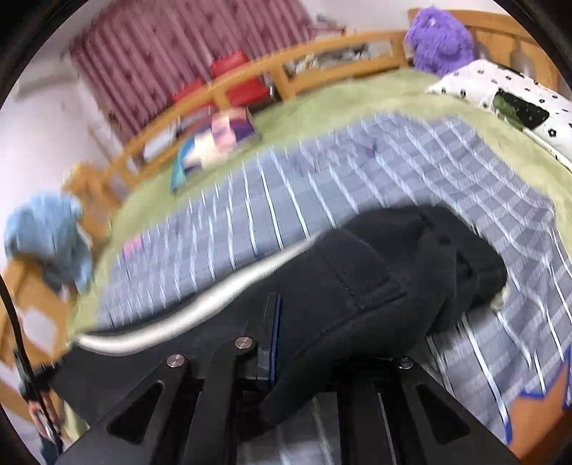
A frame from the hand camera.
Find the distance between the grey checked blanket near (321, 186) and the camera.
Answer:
36.3 cm.
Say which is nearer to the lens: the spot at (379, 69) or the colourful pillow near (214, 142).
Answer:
The colourful pillow near (214, 142).
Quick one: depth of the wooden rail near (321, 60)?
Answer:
129.6 cm.
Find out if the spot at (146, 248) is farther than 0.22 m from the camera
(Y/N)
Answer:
Y.
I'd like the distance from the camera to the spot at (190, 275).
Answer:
35.4 cm.
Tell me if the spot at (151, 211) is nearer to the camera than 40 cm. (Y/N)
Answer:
N.
